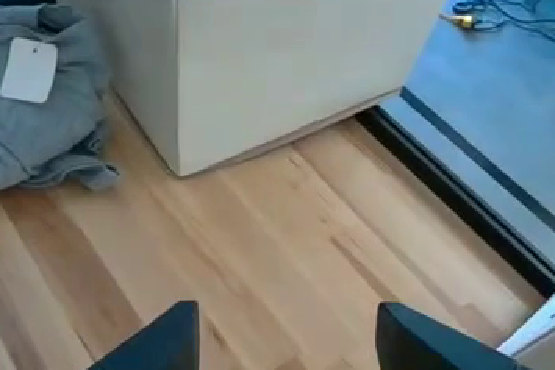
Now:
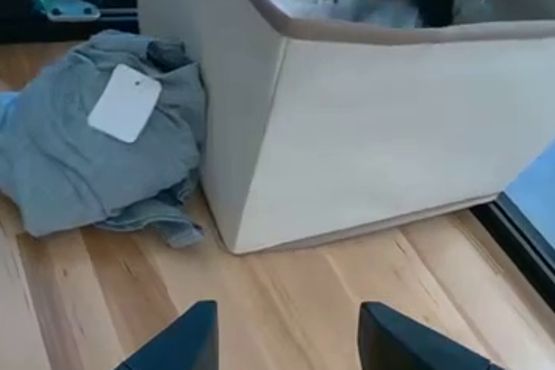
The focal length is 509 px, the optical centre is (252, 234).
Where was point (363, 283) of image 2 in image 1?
[264, 200]
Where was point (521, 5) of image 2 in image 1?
out of view
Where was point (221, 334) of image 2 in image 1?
[138, 262]
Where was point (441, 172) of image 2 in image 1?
[313, 88]
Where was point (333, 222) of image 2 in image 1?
[227, 150]
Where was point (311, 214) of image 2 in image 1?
[203, 145]
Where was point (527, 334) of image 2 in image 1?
[415, 219]
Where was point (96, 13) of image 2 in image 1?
out of view
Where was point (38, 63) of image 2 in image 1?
out of view
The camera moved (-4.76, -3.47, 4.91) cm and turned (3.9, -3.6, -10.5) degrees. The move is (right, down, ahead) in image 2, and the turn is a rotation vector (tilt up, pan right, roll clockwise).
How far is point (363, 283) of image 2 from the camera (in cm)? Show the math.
Match in image 1: (264, 200)
Lens distortion: small
With the camera's turn undone = (264, 200) rotated by (-3.9, 3.6, 10.5) degrees = (299, 240)
Disparity in x = 299 - 363 = -64 px
Pixels from centre = 299 - 252 = 47 px
Depth = (focal length * move right - pixels from centre * move ahead) / disparity = (509 * (-4.76) - 47 * 4.91) / (-64) = (-2422.84 - 230.77) / (-64) = -2653.61 / (-64) = 41.5 cm
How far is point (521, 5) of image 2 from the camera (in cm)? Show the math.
Match in image 1: out of view, so can't triangulate
Depth by eye ≈ 45.2 cm
